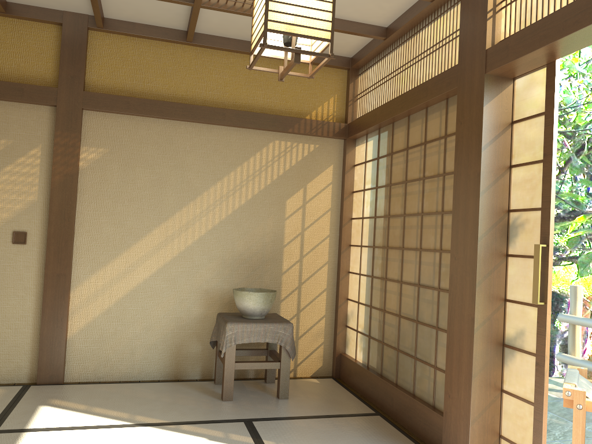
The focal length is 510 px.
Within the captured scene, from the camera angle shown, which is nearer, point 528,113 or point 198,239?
point 528,113

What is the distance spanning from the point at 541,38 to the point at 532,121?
47cm

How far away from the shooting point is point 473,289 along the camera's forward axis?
2827 millimetres

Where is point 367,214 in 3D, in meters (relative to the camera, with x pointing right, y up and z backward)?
(0.63, 0.06, -4.46)

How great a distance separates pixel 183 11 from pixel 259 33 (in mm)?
2755

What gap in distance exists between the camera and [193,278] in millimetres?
4460

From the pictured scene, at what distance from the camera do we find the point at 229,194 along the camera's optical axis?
4.56 meters

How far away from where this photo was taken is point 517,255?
9.16ft

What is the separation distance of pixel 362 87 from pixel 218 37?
4.50 feet

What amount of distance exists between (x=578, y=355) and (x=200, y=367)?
407cm

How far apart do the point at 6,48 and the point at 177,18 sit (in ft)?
4.49

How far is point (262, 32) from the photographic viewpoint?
1558mm

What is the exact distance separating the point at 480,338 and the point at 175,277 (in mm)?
2609

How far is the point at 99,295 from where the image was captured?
13.9 ft

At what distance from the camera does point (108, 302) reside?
426 cm

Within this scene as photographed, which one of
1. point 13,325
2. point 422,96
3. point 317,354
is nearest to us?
point 422,96

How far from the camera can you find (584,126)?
797 cm

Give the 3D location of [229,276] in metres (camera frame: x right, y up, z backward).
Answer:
(-0.59, -0.48, -4.55)

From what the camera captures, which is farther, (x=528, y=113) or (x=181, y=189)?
(x=181, y=189)

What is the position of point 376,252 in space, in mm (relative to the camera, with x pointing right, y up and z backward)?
(665, -252, -4261)

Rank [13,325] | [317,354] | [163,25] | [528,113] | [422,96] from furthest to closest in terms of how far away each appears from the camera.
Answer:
[317,354]
[163,25]
[13,325]
[422,96]
[528,113]

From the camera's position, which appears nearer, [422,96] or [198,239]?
[422,96]

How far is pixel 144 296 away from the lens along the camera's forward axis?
434 centimetres
